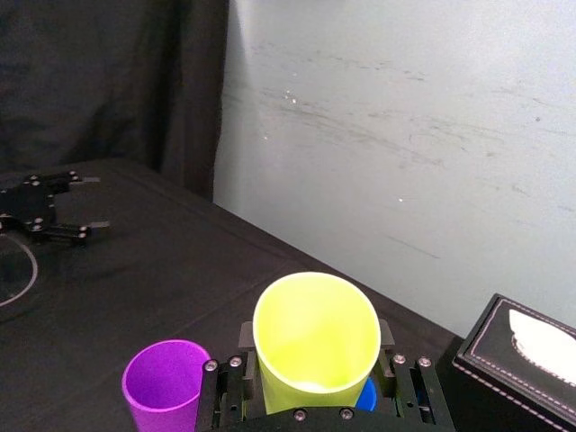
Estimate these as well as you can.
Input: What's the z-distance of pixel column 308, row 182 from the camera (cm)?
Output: 87.5 centimetres
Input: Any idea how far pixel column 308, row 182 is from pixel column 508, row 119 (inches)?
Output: 17.5 inches
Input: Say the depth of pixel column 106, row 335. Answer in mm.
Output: 389 millimetres
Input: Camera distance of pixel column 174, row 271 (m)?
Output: 0.503 metres
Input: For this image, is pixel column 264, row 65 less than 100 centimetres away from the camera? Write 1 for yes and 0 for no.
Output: 1
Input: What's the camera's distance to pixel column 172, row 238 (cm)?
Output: 57.7 centimetres
